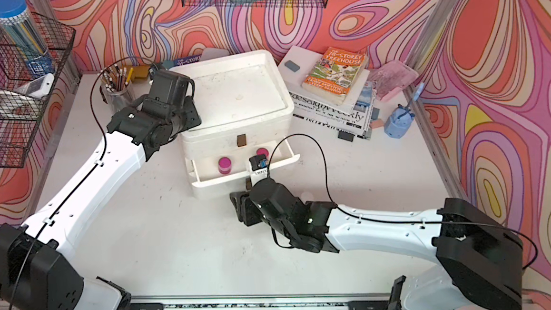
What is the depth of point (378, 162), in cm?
103.5
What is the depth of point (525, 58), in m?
0.777
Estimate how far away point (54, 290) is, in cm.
40.2
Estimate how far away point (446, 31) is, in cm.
106.4
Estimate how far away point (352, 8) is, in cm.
108.0
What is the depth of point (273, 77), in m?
0.875
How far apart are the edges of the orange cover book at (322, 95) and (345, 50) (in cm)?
19.9
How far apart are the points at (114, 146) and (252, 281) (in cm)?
51.6
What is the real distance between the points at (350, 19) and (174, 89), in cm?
74.7
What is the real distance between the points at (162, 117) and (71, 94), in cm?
73.5
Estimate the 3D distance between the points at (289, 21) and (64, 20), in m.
0.704
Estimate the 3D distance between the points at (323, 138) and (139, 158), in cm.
67.8
